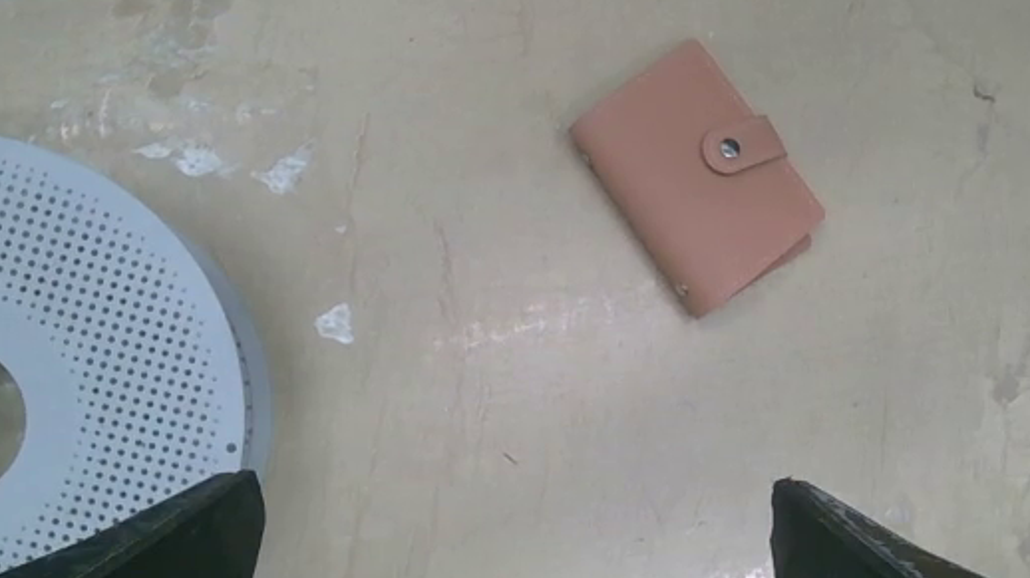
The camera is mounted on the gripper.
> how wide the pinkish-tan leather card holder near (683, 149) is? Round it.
8 centimeters.
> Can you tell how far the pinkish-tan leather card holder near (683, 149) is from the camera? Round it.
38 centimeters.
